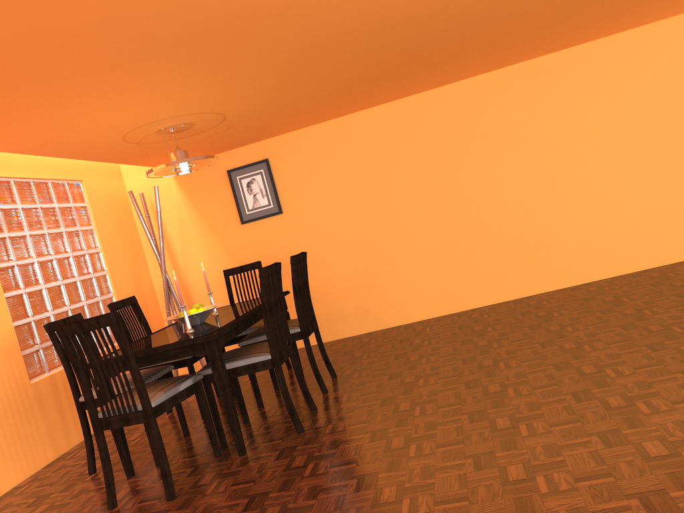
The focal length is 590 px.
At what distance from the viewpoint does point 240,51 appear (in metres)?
2.50

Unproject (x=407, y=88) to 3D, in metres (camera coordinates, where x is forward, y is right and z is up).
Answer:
(4.23, 0.47, 1.20)

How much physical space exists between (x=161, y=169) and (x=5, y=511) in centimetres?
189

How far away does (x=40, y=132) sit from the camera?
9.53 ft

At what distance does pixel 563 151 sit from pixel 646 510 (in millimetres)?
3334

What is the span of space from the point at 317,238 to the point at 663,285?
2.48m

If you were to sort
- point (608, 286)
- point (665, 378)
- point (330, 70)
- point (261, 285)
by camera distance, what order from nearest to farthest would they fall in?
1. point (665, 378)
2. point (261, 285)
3. point (330, 70)
4. point (608, 286)

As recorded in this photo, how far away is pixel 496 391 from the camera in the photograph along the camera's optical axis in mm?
2659

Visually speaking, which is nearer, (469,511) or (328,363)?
(469,511)

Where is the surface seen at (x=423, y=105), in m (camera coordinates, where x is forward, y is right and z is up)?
(4.53, 0.63, 1.15)

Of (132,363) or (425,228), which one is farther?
(425,228)

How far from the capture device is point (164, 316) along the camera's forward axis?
5073 millimetres

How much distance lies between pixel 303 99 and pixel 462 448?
239 cm

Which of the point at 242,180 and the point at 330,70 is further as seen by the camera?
the point at 242,180

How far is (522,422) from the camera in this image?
2247mm

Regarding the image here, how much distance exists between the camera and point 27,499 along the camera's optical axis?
2881 mm

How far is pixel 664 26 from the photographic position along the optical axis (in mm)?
4194

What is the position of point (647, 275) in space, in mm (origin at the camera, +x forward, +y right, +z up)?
(4165, 2148, -134)

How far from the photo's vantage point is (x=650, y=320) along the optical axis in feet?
10.1

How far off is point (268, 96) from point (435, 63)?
107cm

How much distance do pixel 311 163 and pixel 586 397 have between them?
298 cm

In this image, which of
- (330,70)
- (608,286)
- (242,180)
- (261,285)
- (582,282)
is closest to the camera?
(261,285)

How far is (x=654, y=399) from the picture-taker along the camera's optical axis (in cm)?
214
